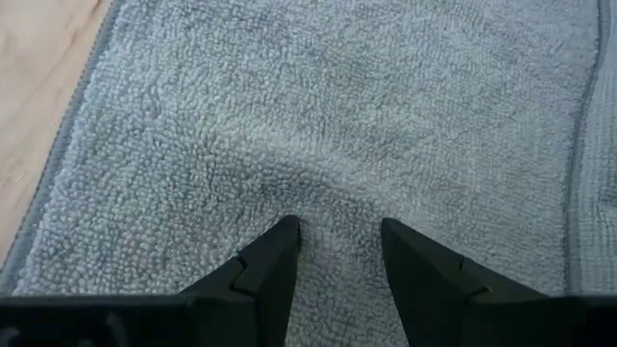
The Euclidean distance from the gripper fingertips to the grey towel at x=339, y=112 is 4.5 centimetres.
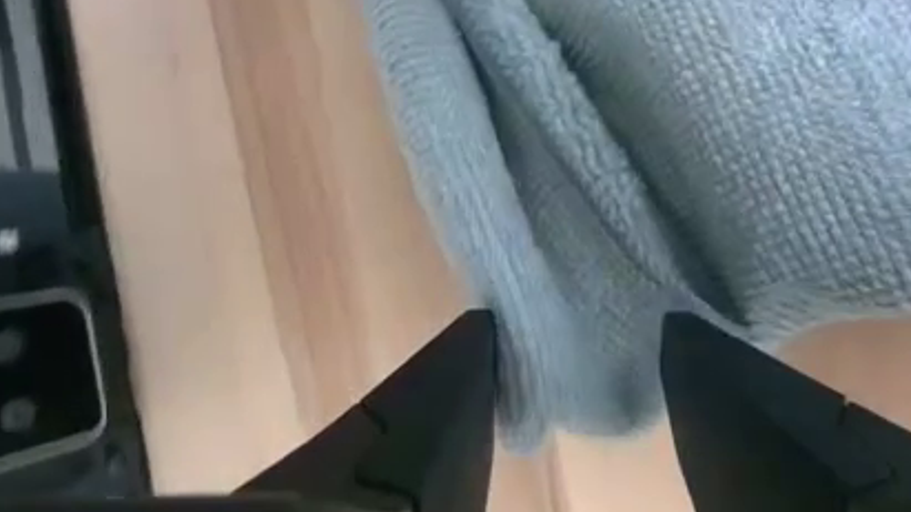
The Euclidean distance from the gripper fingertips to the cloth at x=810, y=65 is 5.3 centimetres.
